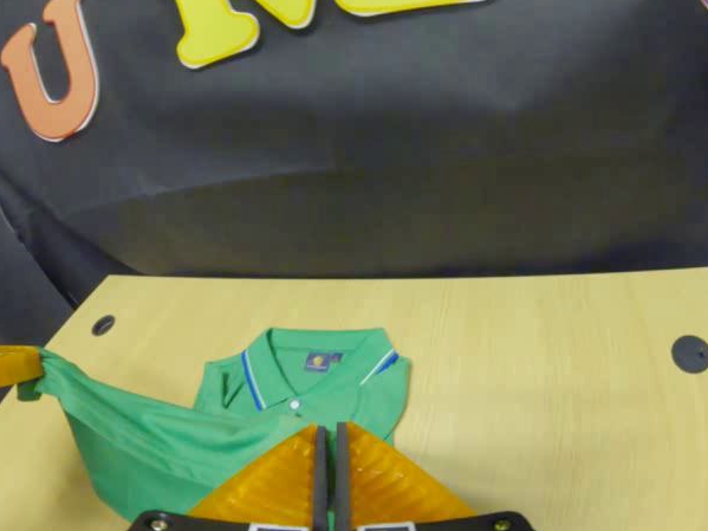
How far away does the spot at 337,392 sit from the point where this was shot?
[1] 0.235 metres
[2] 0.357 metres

2

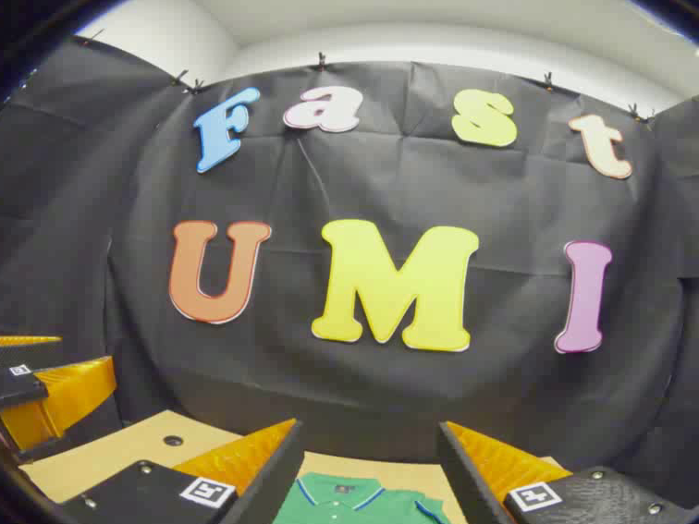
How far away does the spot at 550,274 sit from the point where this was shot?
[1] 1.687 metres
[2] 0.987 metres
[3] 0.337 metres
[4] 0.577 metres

4

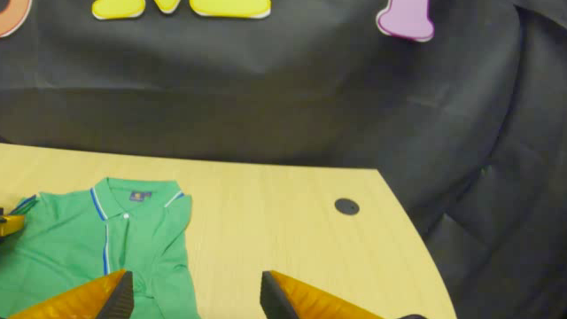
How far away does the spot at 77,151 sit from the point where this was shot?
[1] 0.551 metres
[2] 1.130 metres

1

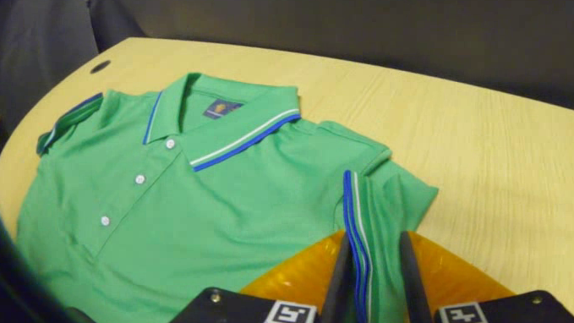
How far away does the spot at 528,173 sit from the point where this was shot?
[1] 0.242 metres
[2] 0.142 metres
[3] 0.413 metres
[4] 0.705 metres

2

